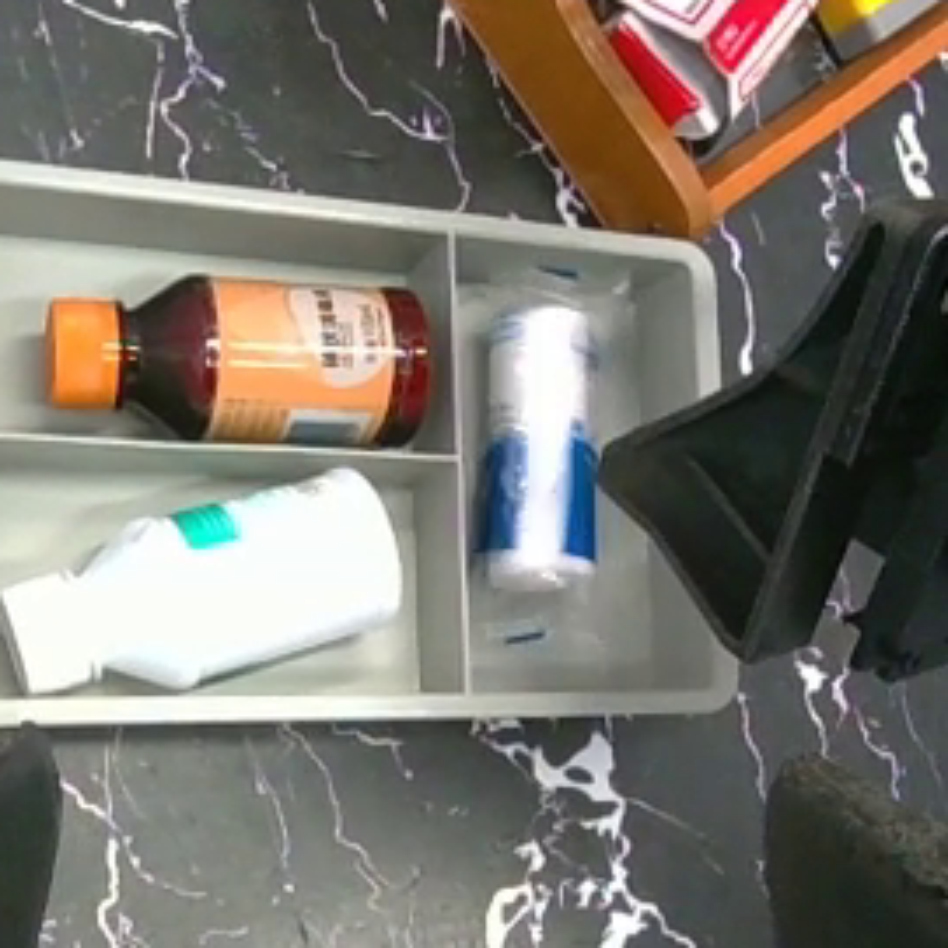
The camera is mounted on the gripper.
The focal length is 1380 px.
1. Please, the length of the brown bottle?
About 99 mm.
2. I'm about to grab the brown bottle. How wide is it?
About 41 mm.
3. Estimate, in the real 3D scene, the distance from the brown bottle at (229, 362) to the grey tray at (12, 487).
About 71 mm.
